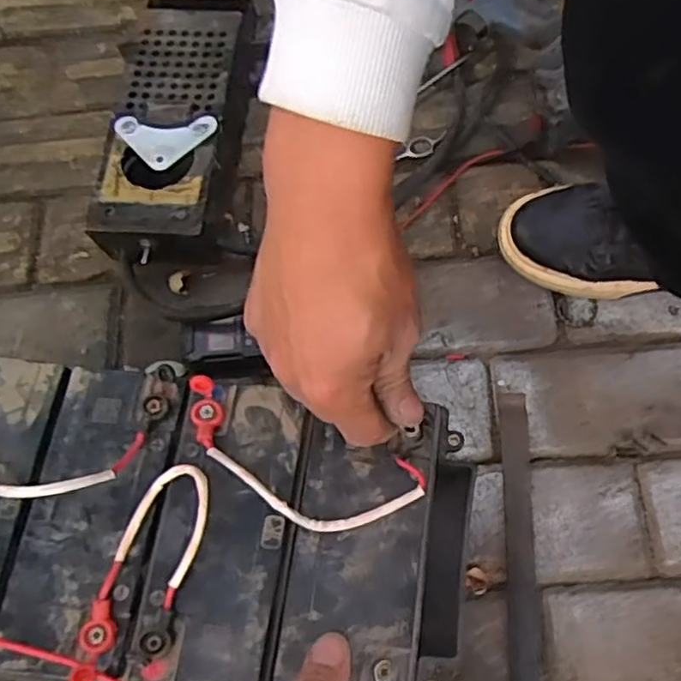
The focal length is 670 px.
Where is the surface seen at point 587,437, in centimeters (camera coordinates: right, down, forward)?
(21.5, 8.4, 55.6)

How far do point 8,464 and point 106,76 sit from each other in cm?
48.3

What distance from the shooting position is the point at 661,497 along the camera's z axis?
525 mm

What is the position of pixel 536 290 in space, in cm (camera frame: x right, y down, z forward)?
(18.3, -4.6, 60.9)

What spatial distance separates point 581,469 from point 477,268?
0.690 feet

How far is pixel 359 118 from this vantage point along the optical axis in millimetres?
281

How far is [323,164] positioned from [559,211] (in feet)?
1.165

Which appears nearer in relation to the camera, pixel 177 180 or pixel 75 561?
pixel 75 561

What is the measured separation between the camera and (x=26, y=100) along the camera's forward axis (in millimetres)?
756

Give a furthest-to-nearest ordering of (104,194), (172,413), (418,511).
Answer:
1. (104,194)
2. (172,413)
3. (418,511)

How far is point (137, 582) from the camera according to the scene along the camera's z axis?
388 mm

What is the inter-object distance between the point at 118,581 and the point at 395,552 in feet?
0.503

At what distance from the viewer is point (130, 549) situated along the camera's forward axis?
15.42 inches

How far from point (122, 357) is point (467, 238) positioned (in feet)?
1.103

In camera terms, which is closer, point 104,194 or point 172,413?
point 172,413

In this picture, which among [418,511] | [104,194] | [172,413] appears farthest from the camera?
[104,194]

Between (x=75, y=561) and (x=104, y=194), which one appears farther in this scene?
(x=104, y=194)

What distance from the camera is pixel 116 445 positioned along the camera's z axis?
0.420 metres

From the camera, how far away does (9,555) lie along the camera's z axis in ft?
1.314

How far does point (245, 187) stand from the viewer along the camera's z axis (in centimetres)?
68.3

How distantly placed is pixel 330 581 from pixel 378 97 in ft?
0.817

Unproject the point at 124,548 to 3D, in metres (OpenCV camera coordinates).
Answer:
(-0.118, 0.117, 0.390)

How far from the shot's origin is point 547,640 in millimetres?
496
